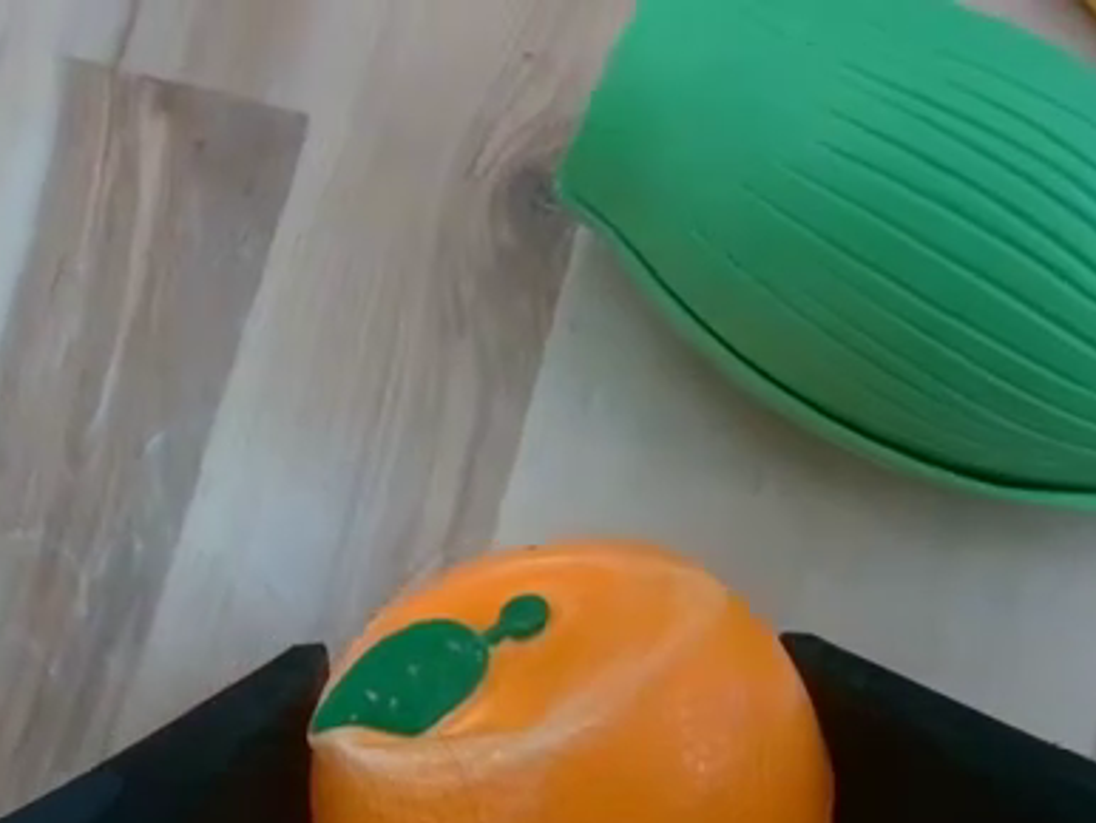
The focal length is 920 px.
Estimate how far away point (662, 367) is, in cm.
13.4
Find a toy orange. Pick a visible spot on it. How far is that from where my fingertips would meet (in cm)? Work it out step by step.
Where the fingertips would meet: at (549, 681), depth ≈ 11.0 cm
Toy orange: at (577, 781), depth ≈ 7.5 cm
Forward = object depth - fingertip depth = 7.5 - 11.0 = -3.5 cm
Right of the fingertips ≈ -0.1 cm
Down from the fingertips ≈ 0.2 cm
Total distance = √(forward² + right² + down²) = √((-3.5)² + (-0.1)² + 0.2²) = 3.5 cm
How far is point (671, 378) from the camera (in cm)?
13.4
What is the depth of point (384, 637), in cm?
9.1
